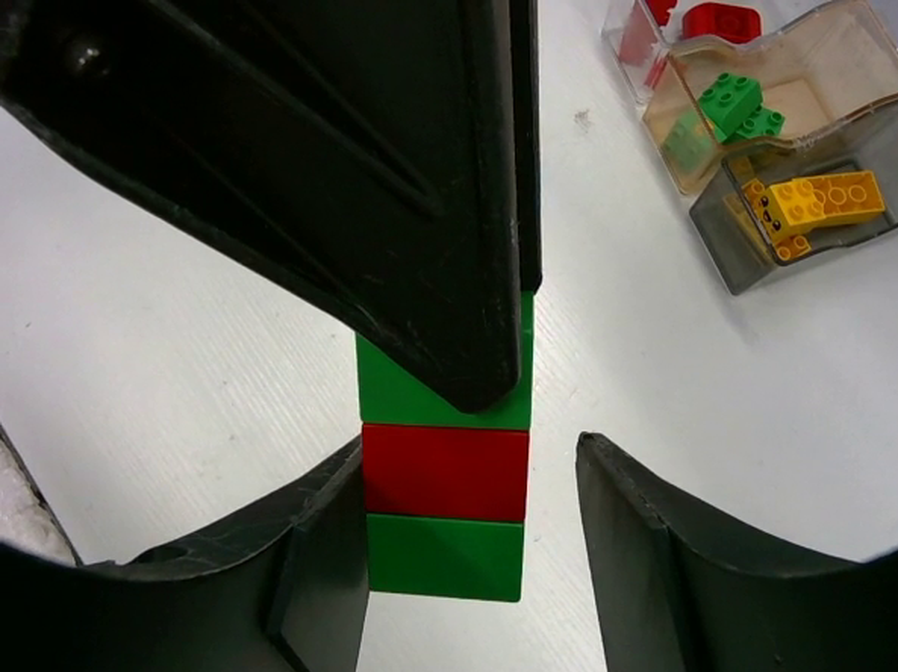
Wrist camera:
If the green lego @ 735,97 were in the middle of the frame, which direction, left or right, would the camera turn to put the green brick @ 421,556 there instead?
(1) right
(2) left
(2) left
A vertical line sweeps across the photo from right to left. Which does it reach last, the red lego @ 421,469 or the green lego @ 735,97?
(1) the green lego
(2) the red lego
(2) the red lego
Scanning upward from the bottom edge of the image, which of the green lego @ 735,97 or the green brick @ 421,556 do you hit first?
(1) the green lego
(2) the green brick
(2) the green brick
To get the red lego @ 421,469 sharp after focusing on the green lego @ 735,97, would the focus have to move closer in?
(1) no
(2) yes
(2) yes
